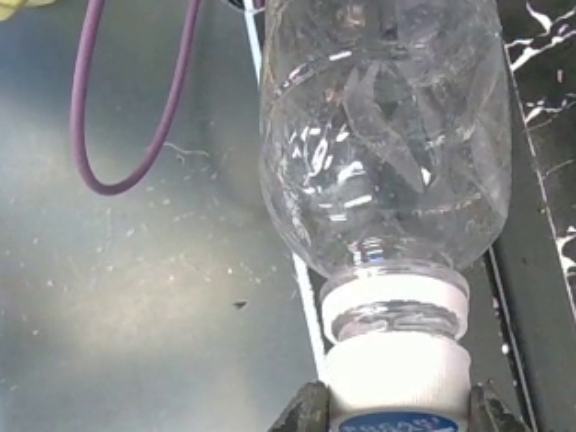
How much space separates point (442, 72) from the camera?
15.9 centimetres

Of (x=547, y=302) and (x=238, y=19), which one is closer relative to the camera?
(x=547, y=302)

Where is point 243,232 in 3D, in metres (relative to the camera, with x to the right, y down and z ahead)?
(-0.029, 0.012, 0.519)

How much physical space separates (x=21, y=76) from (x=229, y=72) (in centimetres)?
21.4

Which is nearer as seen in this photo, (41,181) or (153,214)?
(153,214)

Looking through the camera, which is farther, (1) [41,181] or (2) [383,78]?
(1) [41,181]

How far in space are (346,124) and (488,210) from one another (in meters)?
0.036

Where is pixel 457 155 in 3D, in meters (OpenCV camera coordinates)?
(0.036, -0.013, 0.154)

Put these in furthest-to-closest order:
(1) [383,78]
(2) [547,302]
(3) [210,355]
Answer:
(3) [210,355] > (2) [547,302] > (1) [383,78]

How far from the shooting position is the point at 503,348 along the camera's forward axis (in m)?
0.411

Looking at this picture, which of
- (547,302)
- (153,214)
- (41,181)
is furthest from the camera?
(41,181)

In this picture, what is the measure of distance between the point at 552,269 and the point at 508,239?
0.033m

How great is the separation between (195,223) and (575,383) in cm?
28.9

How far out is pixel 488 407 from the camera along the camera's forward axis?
11.6cm

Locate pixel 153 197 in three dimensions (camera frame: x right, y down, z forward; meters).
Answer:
(-0.098, -0.012, 0.566)

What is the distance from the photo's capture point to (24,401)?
613 mm

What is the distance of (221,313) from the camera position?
0.519 m

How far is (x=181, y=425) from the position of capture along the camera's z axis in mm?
526

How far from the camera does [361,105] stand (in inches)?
6.08

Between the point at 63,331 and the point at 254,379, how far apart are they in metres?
0.184

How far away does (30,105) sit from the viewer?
2.135 feet

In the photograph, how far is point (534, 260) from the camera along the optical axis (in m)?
0.413

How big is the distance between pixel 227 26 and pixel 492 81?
40.7 centimetres
